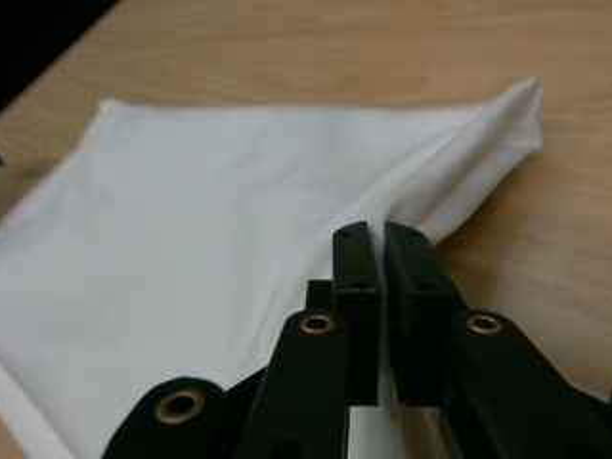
Checking: how far is the spot at 217,163 from my camera right now? (Unit: cm)
Answer: 21.9 centimetres
What is the true 3D distance from the spot at 56,427 to the spot at 217,163? (Unit: cm)
Answer: 13.8 centimetres
Which is closer: the spot at 140,113, the spot at 123,356?
Answer: The spot at 123,356
I want to know how far the spot at 56,427 is from the camera. (Unit: cm)
Answer: 18.5 centimetres
Give the depth of the spot at 100,389 relative to the camera. (Unit: cm)
Answer: 18.5 centimetres
If you measured from the camera, would the spot at 609,132 or the spot at 524,354 be closer?
Answer: The spot at 524,354
